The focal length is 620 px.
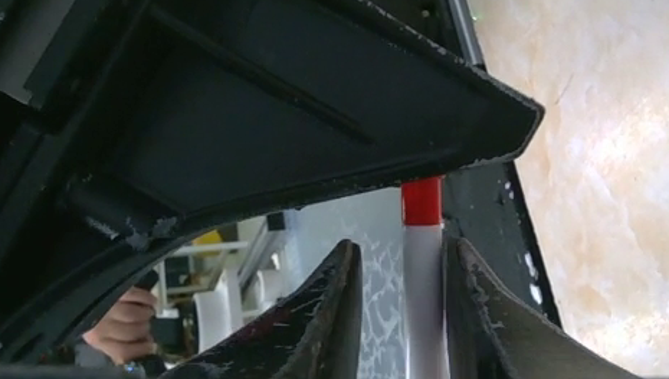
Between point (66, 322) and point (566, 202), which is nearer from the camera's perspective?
point (66, 322)

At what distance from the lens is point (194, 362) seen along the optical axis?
79 millimetres

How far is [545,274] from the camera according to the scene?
0.33m

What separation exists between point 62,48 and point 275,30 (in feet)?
0.13

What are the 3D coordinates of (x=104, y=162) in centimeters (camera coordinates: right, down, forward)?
(-4.6, -0.6, 13.3)

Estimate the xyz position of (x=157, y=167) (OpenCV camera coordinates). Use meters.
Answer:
(-0.036, -0.005, 0.135)

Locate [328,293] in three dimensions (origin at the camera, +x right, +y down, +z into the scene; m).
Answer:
(-0.001, 0.017, 0.106)

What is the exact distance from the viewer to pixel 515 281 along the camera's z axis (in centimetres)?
35.5

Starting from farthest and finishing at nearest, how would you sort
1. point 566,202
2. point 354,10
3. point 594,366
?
point 566,202 → point 354,10 → point 594,366

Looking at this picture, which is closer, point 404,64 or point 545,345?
point 545,345

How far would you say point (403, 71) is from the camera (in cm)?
13.3

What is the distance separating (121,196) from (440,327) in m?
0.07

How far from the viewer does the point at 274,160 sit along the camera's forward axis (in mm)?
134

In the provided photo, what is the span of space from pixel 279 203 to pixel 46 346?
0.06 m

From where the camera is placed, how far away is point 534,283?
0.34 metres

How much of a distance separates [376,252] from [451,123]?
16.62 inches

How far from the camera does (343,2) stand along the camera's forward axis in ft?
0.42

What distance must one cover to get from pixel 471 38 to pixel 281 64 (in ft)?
0.92

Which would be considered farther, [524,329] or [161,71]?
[161,71]

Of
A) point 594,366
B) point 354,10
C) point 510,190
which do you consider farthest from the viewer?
point 510,190

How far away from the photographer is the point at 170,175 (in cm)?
13.5

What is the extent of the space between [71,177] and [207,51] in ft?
0.12

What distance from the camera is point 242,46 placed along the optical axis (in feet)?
0.44
